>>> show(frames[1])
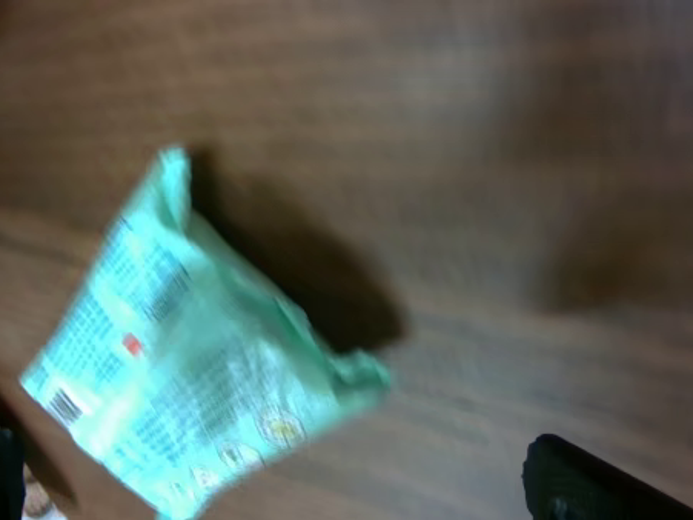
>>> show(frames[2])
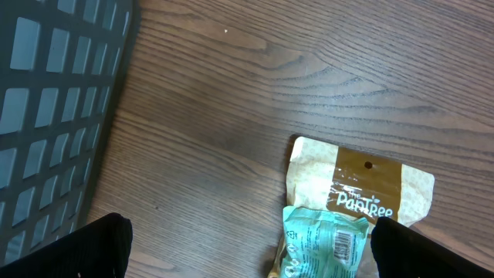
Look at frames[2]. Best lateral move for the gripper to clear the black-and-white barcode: left.
